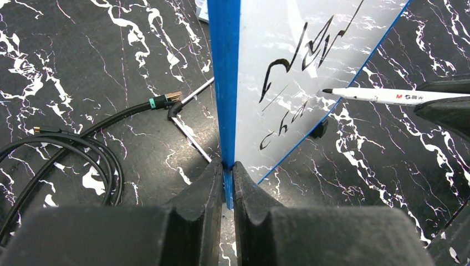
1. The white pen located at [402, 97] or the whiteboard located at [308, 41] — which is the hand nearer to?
whiteboard
